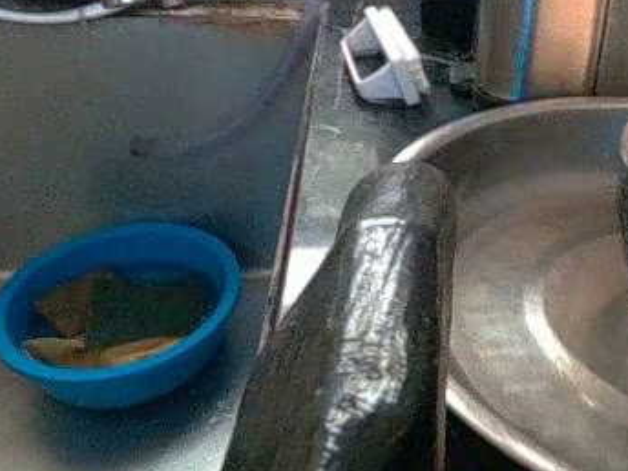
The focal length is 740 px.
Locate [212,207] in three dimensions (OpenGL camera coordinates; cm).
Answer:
(-7.6, 2.3, -57.6)

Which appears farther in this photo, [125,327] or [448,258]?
[125,327]

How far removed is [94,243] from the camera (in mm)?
575

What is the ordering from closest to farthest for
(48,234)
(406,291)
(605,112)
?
(406,291) → (605,112) → (48,234)

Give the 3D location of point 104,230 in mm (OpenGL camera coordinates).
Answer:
(-156, 5, -578)

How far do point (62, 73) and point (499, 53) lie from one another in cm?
32.7

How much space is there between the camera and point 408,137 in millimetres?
317

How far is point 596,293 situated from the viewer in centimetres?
22.3

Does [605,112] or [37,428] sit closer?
[605,112]

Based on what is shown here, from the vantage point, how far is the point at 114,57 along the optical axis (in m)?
0.51

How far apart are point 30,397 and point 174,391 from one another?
93 mm

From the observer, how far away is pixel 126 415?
1.623 ft

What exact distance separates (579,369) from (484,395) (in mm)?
33

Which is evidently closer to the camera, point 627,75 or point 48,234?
point 627,75

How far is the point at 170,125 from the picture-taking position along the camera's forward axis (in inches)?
21.31

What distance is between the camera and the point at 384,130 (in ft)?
1.07

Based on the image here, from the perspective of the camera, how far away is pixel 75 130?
1.795ft

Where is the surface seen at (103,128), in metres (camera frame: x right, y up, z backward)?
(-0.150, 0.078, -0.545)

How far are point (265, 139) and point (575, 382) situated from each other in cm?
38.0

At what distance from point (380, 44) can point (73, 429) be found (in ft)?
1.02

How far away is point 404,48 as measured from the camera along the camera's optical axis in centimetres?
34.5

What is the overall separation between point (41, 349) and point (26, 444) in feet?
0.20

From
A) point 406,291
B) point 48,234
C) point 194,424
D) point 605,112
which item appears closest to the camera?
point 406,291
